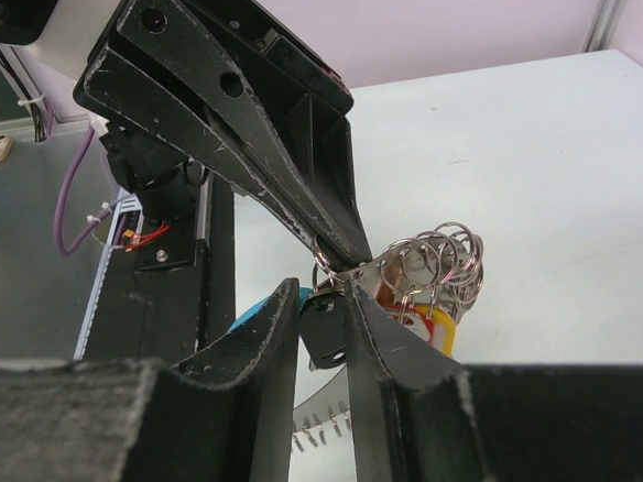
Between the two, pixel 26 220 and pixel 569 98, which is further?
pixel 569 98

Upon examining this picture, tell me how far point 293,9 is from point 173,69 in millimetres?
631

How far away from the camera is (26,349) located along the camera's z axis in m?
0.457

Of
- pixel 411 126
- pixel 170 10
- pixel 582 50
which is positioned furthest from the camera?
pixel 582 50

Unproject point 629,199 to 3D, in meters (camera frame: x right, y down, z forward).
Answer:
(0.377, -0.051, 0.518)

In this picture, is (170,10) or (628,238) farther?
(628,238)

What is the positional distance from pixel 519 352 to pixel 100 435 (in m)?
0.430

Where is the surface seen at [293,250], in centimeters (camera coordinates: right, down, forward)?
(-3.3, 1.1, 51.4)

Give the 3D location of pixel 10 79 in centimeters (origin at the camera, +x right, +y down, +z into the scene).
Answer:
(-51.0, -26.5, 70.0)

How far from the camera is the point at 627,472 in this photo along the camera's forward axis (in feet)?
0.097

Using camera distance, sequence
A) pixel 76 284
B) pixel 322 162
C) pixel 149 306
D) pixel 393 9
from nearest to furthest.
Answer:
1. pixel 322 162
2. pixel 149 306
3. pixel 76 284
4. pixel 393 9

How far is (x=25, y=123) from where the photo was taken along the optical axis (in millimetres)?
772

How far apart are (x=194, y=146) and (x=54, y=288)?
445mm

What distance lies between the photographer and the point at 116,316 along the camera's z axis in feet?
1.538

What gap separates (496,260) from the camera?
476 mm

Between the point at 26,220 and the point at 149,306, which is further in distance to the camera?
the point at 26,220

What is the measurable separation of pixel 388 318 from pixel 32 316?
1.701 ft

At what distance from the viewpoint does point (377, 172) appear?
0.599 m

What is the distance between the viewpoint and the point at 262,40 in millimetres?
181

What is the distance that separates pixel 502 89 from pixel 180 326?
625 millimetres

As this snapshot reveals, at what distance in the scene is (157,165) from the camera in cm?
48.0

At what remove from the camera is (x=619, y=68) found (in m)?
0.721

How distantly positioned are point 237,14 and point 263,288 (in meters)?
0.340
